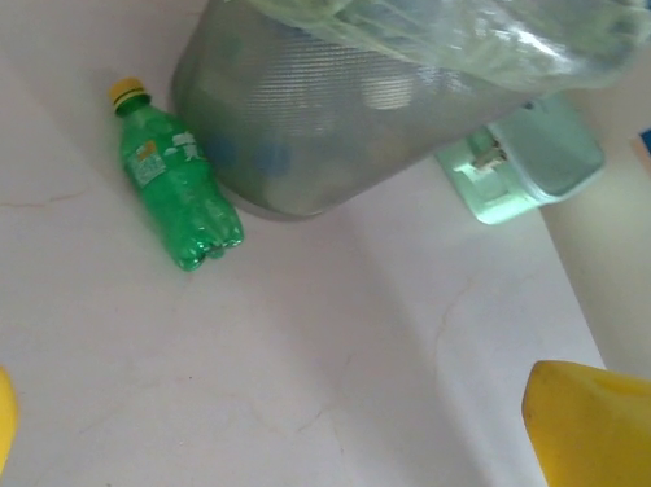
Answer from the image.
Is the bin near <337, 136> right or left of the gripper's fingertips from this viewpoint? right
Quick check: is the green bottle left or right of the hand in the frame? left
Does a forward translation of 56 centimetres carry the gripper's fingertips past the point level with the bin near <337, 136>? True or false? true
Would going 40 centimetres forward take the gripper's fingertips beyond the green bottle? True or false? true
